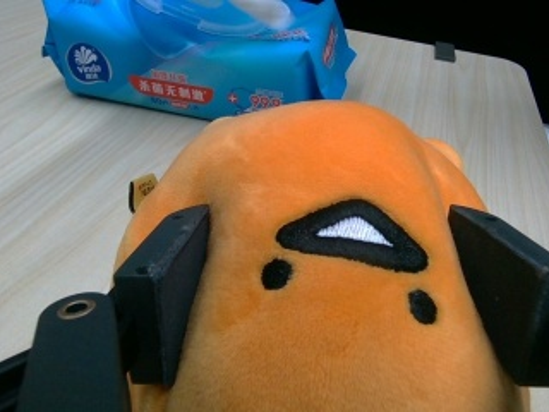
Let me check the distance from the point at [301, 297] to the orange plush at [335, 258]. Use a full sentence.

A straight line from the point at [301, 297] to the orange plush at [335, 258] would be 1.1 cm long.

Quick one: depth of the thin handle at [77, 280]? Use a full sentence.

I can't answer that: there isn't a thin handle in the photo.

